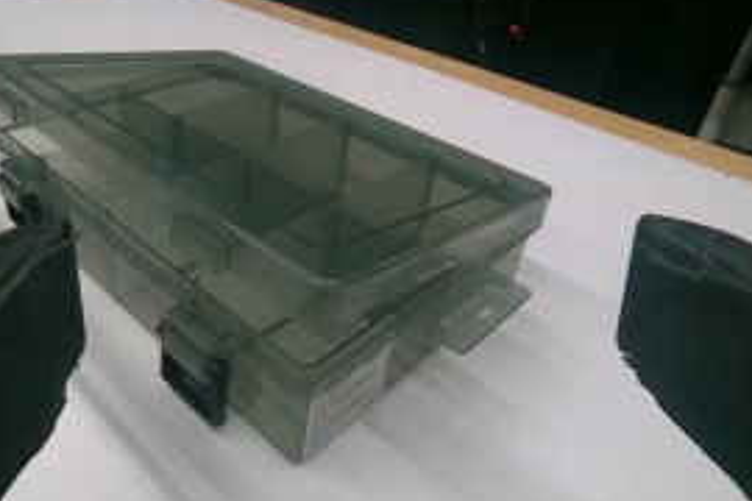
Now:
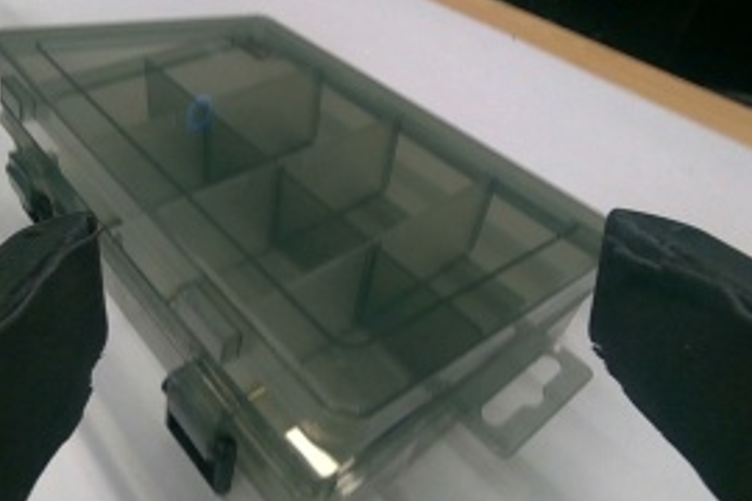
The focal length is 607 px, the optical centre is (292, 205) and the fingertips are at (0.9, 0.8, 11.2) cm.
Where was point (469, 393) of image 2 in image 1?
[428, 316]
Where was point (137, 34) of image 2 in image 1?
[115, 61]
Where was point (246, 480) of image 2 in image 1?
[238, 415]
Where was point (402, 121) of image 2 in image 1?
[350, 123]
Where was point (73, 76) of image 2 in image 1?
[58, 92]
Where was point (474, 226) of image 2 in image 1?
[424, 194]
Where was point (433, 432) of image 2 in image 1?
[399, 370]
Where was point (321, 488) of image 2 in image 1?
[312, 373]
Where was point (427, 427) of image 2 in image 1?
[395, 359]
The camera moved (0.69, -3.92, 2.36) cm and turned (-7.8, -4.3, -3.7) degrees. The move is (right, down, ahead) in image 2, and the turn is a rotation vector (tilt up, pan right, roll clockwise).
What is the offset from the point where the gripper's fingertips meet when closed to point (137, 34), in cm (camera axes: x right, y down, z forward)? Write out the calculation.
Match in image 1: (115, 61)
Lens distortion: small
Without the rotation = (115, 61) rotated by (7.8, 4.3, 3.7) degrees = (169, -36)
Disparity in y = -36 − 34 = -70 px
Pixels from centre = -36 − 205 = -241 px
Depth = (focal length × move down − pixels from centre × move ahead) ÷ disparity = (607 × (-3.92) − (-241) × 2.36) ÷ (-70) = (-2379.44 − (-568.76)) ÷ (-70) = -1810.68 ÷ (-70) = 25.9 cm
Right of the camera = (x − centre x) × depth ÷ focal length = (137 − 292) × 25.9 ÷ 607 = -6.6 cm
Down from the camera = (y − centre y) × depth ÷ focal length = (34 − 205) × 25.9 ÷ 607 = -7.3 cm
Offset = (right, down, depth) − fingertips = (-6.6, -7.3, 25.9) − (0.9, 0.8, 11.2) = (-7.5, -8.1, 14.7) cm
Between the fingers? no
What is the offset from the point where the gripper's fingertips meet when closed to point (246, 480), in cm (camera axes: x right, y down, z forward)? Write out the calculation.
Match in image 1: (238, 415)
Lens distortion: small
Without the rotation = (238, 415) rotated by (7.8, 4.3, 3.7) degrees = (275, 323)
Disparity in y = 323 − 480 = -157 px
Pixels from centre = 323 − 205 = 118 px
Depth = (focal length × move down − pixels from centre × move ahead) ÷ disparity = (607 × (-3.92) − 118 × 2.36) ÷ (-157) = (-2379.44 − 278.48) ÷ (-157) = -2657.92 ÷ (-157) = 16.9 cm
Right of the camera = (x − centre x) × depth ÷ focal length = (246 − 292) × 16.9 ÷ 607 = -1.3 cm
Down from the camera = (y − centre y) × depth ÷ focal length = (480 − 205) × 16.9 ÷ 607 = 7.7 cm
Offset = (right, down, depth) − fingertips = (-1.3, 7.7, 16.9) − (0.9, 0.8, 11.2) = (-2.2, 6.9, 5.7) cm
Between the fingers? no
